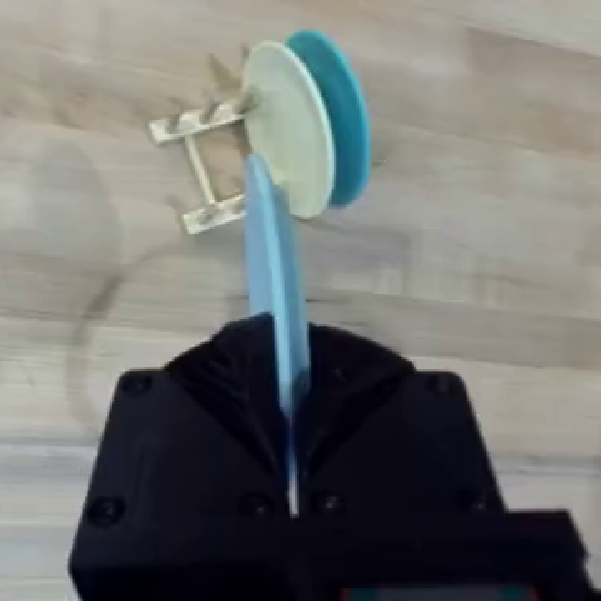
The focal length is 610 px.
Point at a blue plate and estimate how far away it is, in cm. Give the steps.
Position in the image: (309, 44)
Edge pixels: (315, 33), (358, 196)
Apparent span = sqrt((358 - 315)**2 + (196 - 33)**2) = 169 px
True span ~ 10.2 cm
Distance = focal length * true span / apparent span = 610 * 10.2 / 169 = 36.8 cm
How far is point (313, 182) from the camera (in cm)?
38.6
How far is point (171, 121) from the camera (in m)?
0.429
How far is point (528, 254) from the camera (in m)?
0.522
